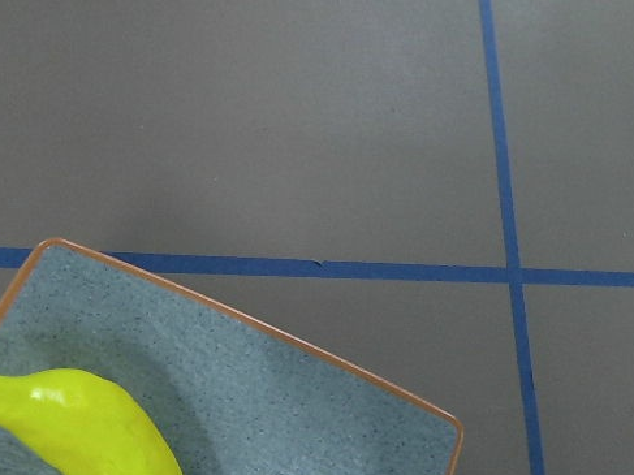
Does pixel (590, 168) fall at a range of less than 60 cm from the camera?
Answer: yes
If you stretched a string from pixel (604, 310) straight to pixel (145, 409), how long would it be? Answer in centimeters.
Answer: 31.7
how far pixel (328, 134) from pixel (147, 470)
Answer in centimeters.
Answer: 22.7
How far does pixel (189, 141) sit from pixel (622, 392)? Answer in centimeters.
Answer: 32.2
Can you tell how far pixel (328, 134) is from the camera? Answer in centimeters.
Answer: 37.3
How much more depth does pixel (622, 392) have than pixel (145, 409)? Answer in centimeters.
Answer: 16.3
